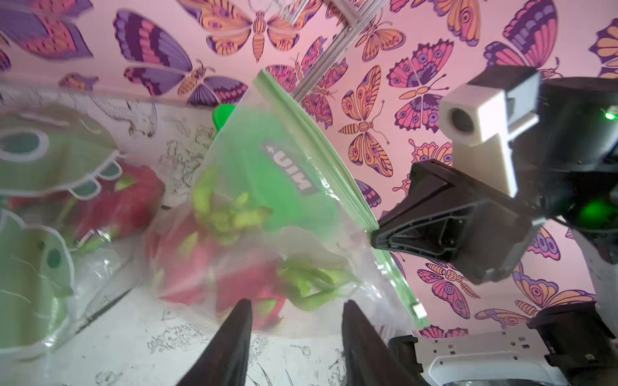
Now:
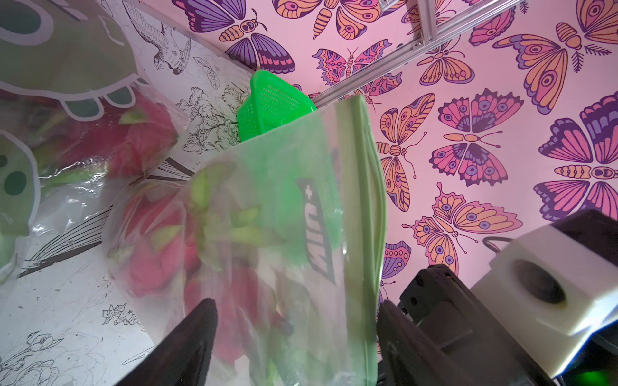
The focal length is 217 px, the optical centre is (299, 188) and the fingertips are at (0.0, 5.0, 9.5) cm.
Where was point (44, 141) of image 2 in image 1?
[64, 223]
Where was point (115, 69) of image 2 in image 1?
[100, 152]
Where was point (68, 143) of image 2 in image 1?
[81, 219]
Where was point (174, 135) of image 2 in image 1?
[162, 185]
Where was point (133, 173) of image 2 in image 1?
[138, 226]
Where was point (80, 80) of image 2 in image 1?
[78, 169]
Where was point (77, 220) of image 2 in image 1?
[105, 275]
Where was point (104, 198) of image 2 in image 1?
[121, 253]
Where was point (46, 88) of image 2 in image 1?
[55, 184]
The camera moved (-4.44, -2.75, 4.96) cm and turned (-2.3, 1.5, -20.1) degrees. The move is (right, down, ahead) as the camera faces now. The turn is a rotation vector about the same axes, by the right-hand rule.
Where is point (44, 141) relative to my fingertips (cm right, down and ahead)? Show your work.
Same point in image 1: (64, 223)
Lens distortion: small, but non-square pixels can throw off triangulation
Estimated depth ~ 17.4 cm
Right of the camera ~ -20.5 cm
Down from the camera ~ -3.6 cm
Offset = (right, down, depth) - fingertips = (-20.5, -3.6, 17.4) - (0.0, 5.0, 9.5) = (-20.5, -8.6, 7.9) cm
Between the fingers? no
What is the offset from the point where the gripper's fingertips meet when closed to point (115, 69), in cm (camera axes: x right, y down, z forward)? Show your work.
Same point in image 1: (100, 152)
Lens distortion: small
Corrected for the turn = (100, 152) rotated by (2.3, -1.5, 20.1) degrees = (114, 72)
Shift in y = 72 - 69 = 3 px, too small to triangulate
Estimated depth ~ 20.9 cm
Right of the camera ~ -17.7 cm
Down from the camera ~ -10.9 cm
Offset = (right, down, depth) - fingertips = (-17.7, -10.9, 20.9) - (0.0, 5.0, 9.5) = (-17.7, -15.9, 11.4) cm
Between the fingers? no
